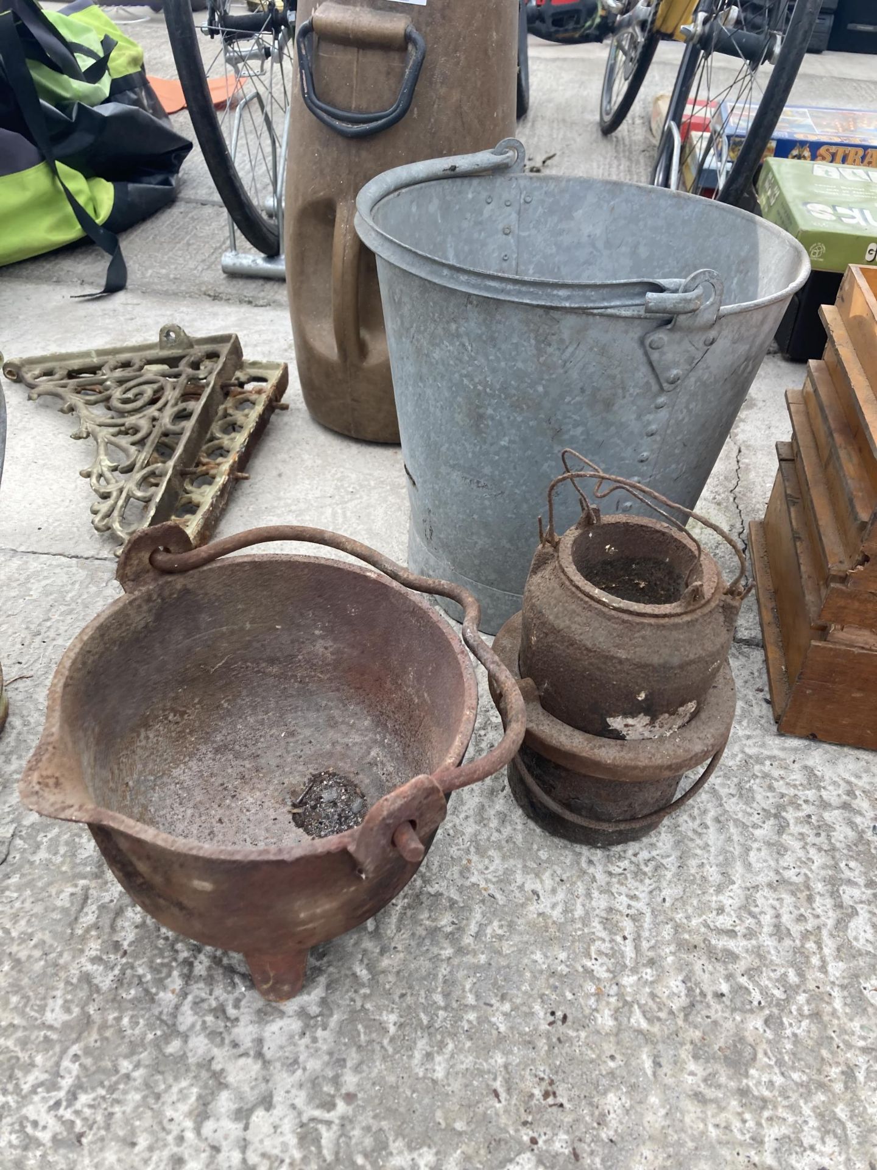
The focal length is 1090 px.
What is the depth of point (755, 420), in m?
1.156
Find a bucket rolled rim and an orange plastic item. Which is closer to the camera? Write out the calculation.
Bucket rolled rim: at (544, 288), depth ≈ 64.2 cm
Orange plastic item: at (179, 99), depth ≈ 198.9 cm
Compare the depths: 64.2 < 198.9
Answer: bucket rolled rim
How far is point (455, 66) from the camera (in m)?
0.888
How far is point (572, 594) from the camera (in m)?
0.629
